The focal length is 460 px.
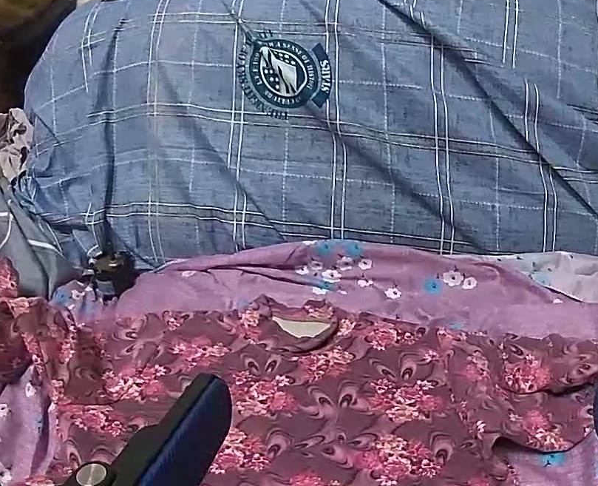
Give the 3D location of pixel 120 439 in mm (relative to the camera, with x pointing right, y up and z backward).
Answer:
(-183, -184, -387)

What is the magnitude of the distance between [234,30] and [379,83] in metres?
0.244

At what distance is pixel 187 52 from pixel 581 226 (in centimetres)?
66.7

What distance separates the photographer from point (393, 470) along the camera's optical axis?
0.342 metres

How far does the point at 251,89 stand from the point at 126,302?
358 millimetres

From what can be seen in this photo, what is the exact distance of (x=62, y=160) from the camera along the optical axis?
2.319 ft

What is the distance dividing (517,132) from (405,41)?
21.0cm

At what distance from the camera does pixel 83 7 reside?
0.731 meters

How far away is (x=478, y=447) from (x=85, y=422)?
1.242 feet

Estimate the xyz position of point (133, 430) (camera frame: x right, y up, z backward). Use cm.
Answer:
(-17.6, -18.2, -40.8)

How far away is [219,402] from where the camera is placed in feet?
0.361

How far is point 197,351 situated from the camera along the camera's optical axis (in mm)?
510

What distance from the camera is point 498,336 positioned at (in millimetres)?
481

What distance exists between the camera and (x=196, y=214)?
678mm

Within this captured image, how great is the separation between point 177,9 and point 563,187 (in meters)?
0.682

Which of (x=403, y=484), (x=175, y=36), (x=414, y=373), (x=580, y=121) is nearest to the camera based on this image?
(x=403, y=484)

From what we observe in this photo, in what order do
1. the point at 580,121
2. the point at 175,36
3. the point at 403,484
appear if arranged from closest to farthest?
the point at 403,484 < the point at 580,121 < the point at 175,36

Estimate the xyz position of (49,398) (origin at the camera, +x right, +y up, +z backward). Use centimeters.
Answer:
(-28.8, -16.5, -43.0)

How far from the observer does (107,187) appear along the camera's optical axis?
0.698 m

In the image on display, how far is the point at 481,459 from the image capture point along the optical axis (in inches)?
13.23

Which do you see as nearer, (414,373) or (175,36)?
(414,373)

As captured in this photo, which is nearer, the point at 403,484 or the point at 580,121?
the point at 403,484

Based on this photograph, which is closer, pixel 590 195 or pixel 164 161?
pixel 590 195
